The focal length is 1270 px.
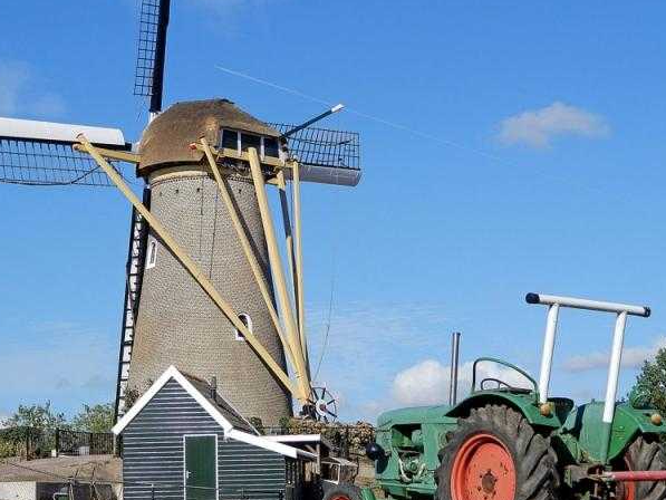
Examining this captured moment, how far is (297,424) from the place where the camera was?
110ft

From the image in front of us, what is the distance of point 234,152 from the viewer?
37.8m

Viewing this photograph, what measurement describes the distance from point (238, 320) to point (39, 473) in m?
8.81

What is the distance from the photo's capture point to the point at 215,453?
33.0 metres

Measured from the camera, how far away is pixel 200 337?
120ft

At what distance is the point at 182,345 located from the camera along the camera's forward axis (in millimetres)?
36544

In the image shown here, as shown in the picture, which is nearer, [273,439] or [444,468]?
[444,468]

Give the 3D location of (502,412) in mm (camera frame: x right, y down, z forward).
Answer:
(1838, 1759, 13869)

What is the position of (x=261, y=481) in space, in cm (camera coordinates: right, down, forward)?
(-183, 594, 3278)

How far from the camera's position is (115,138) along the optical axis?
135 feet

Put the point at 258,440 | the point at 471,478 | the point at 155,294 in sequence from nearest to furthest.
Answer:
the point at 471,478 < the point at 258,440 < the point at 155,294

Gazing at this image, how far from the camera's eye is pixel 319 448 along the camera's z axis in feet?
107

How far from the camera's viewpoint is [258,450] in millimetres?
32887

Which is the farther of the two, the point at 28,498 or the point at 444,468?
the point at 28,498

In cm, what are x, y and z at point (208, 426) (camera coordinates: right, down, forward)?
(-324, 459, 3311)

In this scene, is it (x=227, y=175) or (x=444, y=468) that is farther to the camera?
(x=227, y=175)

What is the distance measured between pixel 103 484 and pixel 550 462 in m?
25.2

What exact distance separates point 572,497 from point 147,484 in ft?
67.8

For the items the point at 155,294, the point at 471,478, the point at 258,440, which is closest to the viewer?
the point at 471,478

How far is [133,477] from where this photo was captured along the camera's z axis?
3309cm

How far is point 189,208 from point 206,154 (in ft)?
5.71

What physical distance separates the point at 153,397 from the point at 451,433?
19906 millimetres

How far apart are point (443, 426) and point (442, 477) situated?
5.70 feet
